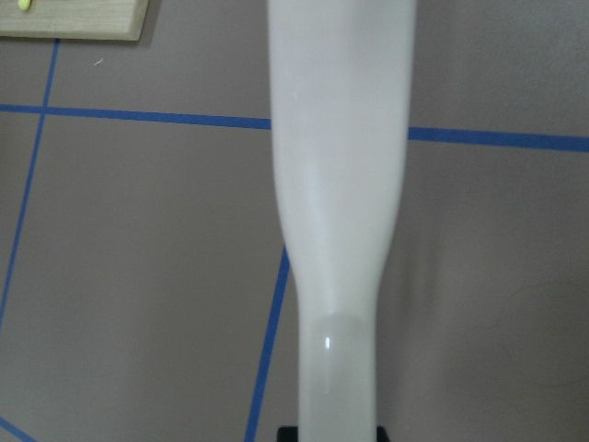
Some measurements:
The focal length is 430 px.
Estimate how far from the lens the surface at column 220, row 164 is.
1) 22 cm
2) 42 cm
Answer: 2
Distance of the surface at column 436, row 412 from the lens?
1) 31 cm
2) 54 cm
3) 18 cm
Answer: 1
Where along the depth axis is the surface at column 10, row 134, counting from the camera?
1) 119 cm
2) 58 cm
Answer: 2
